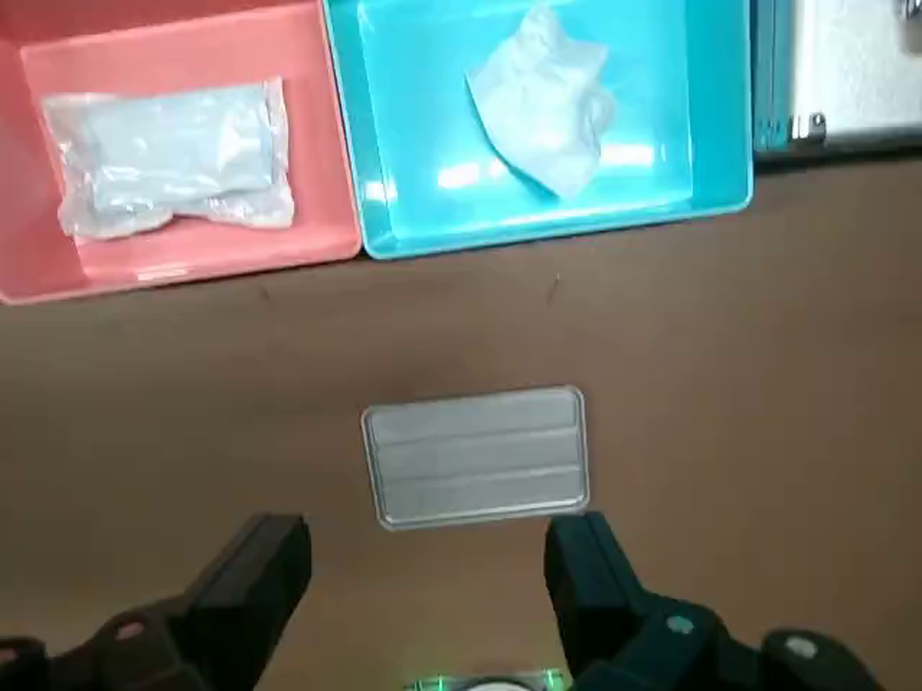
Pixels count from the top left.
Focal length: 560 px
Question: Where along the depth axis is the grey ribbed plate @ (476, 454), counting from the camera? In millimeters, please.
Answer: 608 millimeters

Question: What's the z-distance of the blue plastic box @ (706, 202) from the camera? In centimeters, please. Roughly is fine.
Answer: 51 centimeters

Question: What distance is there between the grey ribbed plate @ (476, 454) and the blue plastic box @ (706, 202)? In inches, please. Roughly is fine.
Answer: 13 inches

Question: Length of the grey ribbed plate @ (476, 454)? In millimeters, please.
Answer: 238 millimeters

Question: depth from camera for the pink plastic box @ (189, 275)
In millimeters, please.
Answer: 489 millimeters

